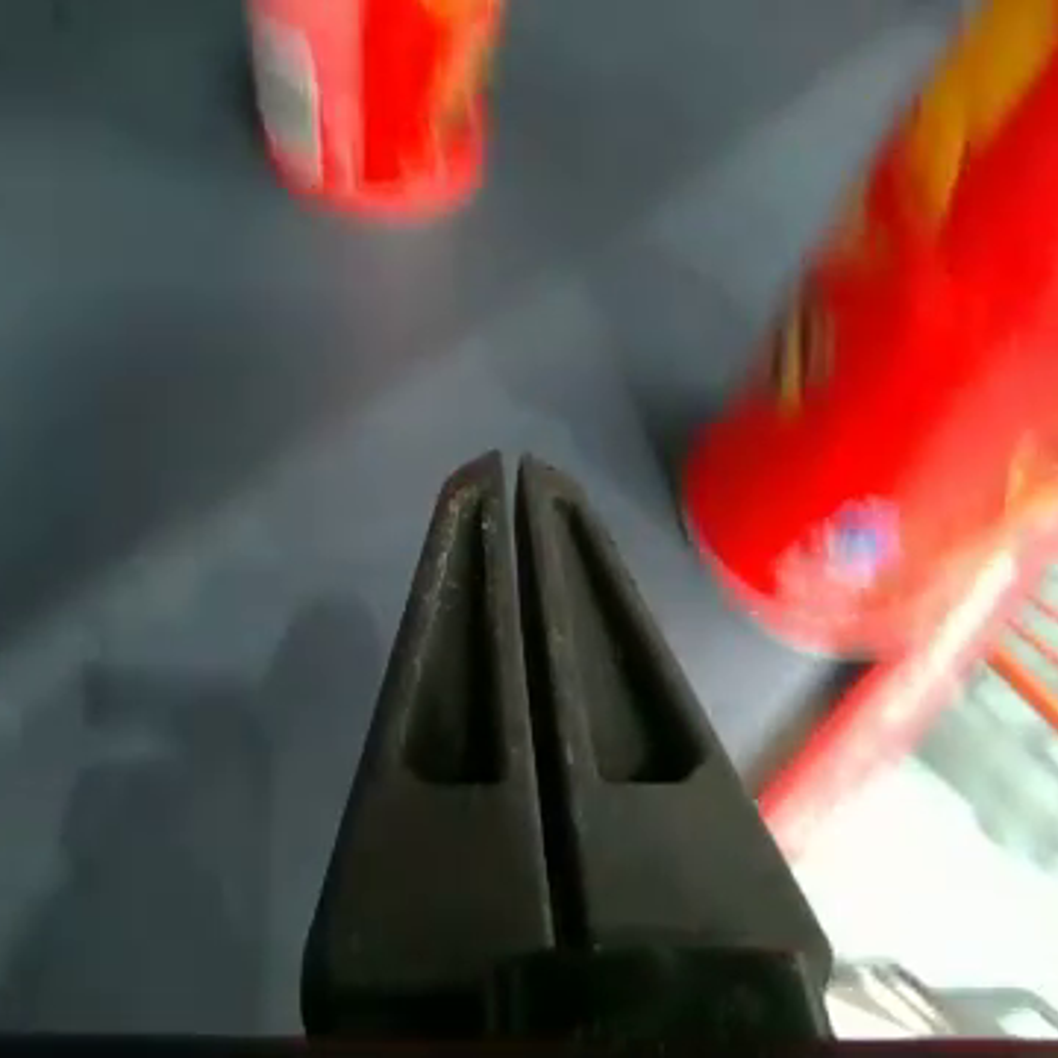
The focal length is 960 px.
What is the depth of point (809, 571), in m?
0.192
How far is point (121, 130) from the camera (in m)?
0.275
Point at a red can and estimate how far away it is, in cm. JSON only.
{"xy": [365, 63], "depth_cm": 23.1}
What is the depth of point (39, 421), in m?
0.227
